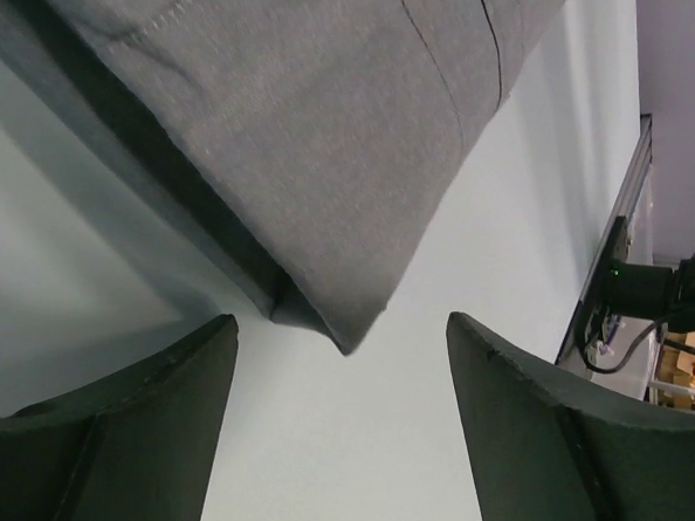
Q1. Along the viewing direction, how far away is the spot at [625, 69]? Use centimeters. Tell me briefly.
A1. From the lens, the spot at [625, 69] is about 54.3 centimeters away.

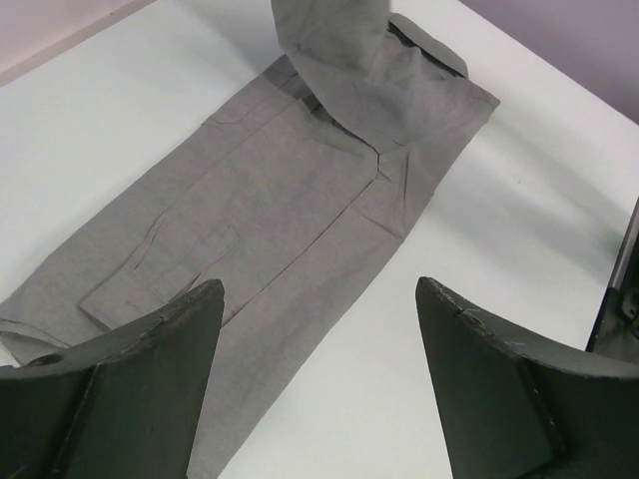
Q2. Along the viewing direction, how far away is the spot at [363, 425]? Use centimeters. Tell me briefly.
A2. From the lens, the spot at [363, 425] is about 36.0 centimeters away.

